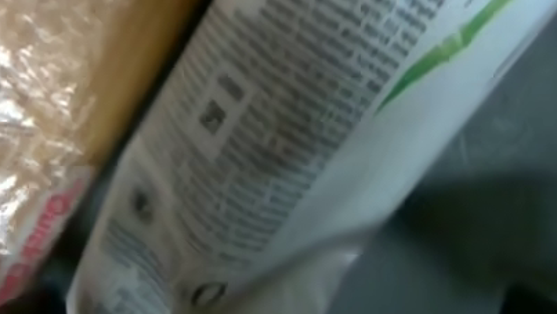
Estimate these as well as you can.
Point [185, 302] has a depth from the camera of 9.1 cm.
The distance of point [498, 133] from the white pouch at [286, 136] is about 5.6 cm.
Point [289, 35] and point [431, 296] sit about 7.8 cm from each other.
